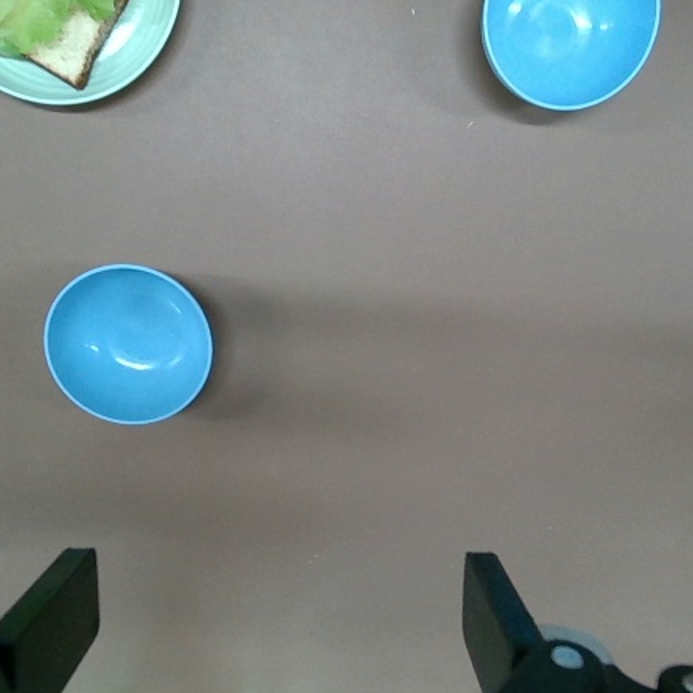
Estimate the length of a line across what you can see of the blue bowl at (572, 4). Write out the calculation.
Physical size ≈ 13.1 cm
Opposite edges: (482, 24), (658, 24)
Size in pixels = 658 - 482 = 176 px
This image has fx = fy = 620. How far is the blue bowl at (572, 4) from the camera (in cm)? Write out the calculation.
Depth = focal length × physical size / size in pixels = 620 × 13.1 / 176 = 46.1 cm
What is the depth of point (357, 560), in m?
0.62
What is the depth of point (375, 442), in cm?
58.9
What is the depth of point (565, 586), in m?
0.64
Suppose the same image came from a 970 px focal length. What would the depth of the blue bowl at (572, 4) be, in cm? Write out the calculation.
Depth = focal length × physical size / size in pixels = 970 × 13.1 / 176 = 72.2 cm
